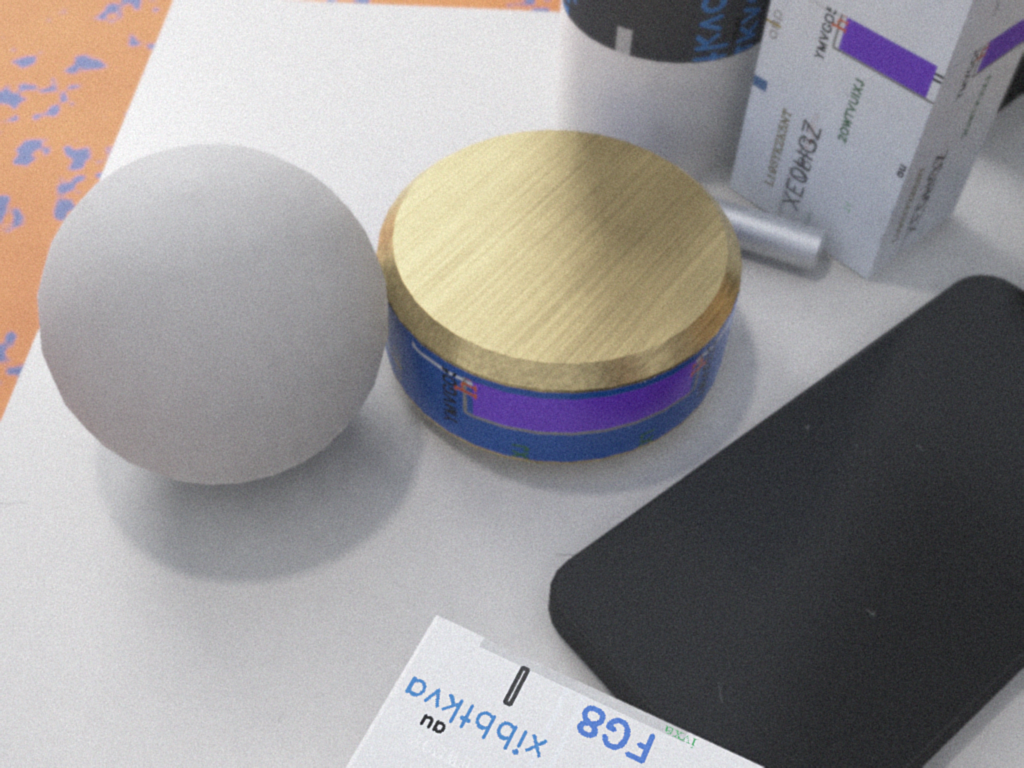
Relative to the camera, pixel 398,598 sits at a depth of 24.0 centimetres.
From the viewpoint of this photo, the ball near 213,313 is 20.6 centimetres away.
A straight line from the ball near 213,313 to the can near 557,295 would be 7.7 centimetres long.
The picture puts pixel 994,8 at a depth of 24.8 centimetres.
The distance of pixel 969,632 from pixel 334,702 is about 12.9 centimetres.
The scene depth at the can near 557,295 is 24.8 centimetres.
